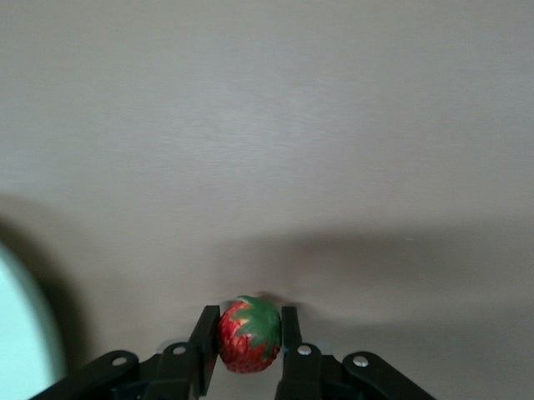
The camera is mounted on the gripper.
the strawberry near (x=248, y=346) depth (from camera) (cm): 13.0
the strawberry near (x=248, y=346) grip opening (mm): 27
